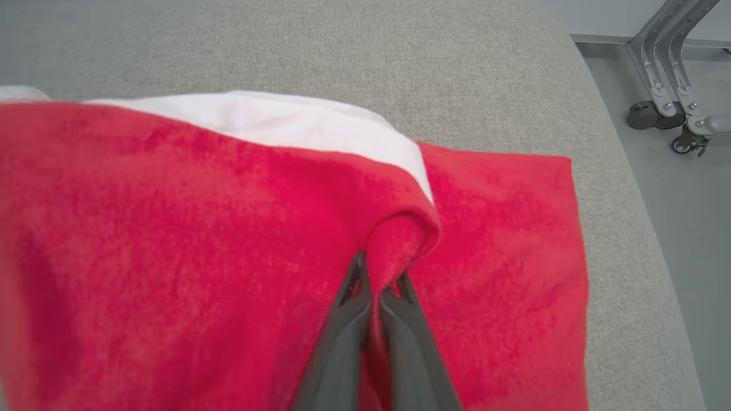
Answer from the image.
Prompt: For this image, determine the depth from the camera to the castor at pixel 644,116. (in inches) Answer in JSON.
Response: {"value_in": 24.6}

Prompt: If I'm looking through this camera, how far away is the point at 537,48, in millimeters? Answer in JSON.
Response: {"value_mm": 230}

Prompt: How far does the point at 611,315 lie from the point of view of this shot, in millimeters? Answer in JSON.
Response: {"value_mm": 144}

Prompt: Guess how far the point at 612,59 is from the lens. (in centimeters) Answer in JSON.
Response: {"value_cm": 71.9}

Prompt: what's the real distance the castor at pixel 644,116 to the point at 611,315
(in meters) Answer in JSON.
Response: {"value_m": 0.712}

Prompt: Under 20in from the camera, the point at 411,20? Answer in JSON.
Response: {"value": true}

